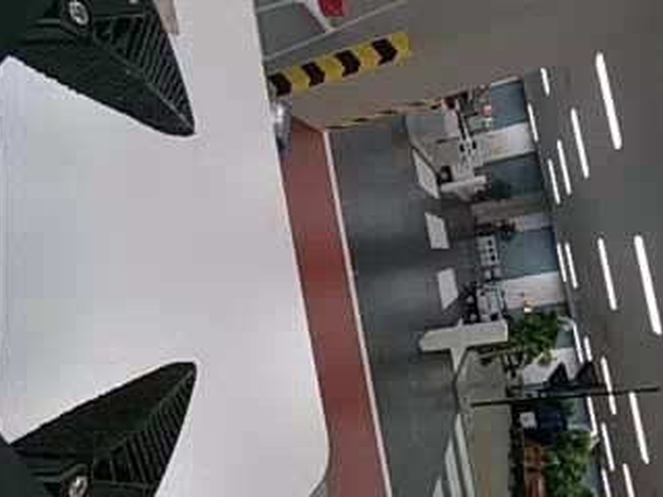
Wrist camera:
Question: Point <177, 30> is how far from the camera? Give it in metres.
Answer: 0.426 m.

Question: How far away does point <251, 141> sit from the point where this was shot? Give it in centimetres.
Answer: Close to 53.4 cm.

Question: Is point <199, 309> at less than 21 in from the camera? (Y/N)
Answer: Y.

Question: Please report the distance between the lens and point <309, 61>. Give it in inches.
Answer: Its depth is about 89.2 in.

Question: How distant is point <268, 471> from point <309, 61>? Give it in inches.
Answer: They're about 85.1 in apart.

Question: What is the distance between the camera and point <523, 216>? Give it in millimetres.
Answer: 11668 mm or so.

